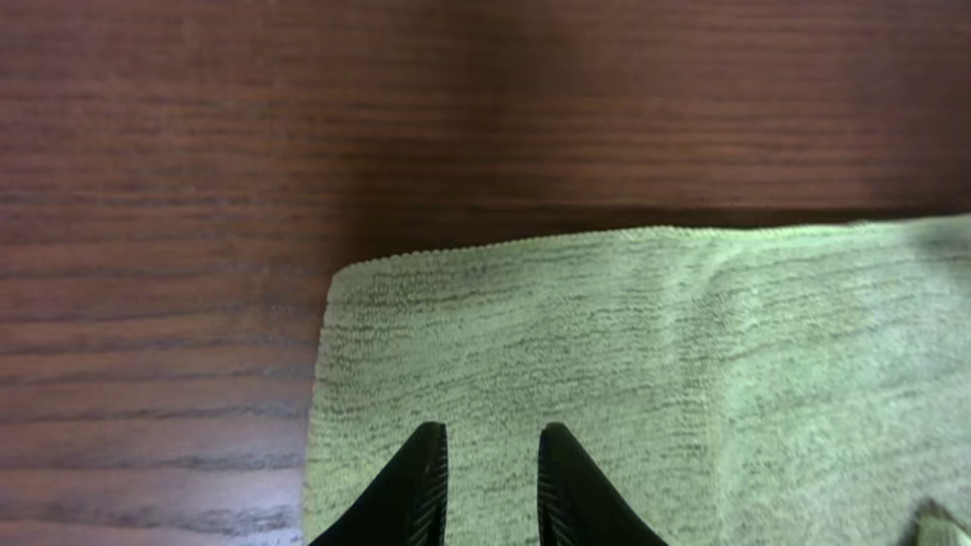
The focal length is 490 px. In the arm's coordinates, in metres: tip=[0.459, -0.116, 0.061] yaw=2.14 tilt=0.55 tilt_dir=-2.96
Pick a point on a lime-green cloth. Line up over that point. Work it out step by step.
Lime-green cloth: at (744, 357)
Going straight down, the gripper lands at: (438, 385)
Error right in the picture ≈ 0.116 m
Error up in the picture ≈ 0.007 m
Picture right, in the arm's axes = (cos(yaw), sin(yaw)) = (cos(2.14), sin(2.14)) = (-0.539, 0.842)
Picture up, in the arm's axes = (-sin(yaw), cos(yaw)) = (-0.842, -0.539)
Move = error right · picture right + error up · picture up = 0.116 · (-0.539, 0.842) + 0.007 · (-0.842, -0.539) = (-0.068, 0.094) m
Target = tip + move = (0.459, -0.116) + (-0.068, 0.094) = (0.391, -0.022) m
Length of the move = √((-0.068)² + 0.094²) = 0.116 m
Lined up to begin with (within 0.02 m)? 0.116 ≥ 0.02, so no
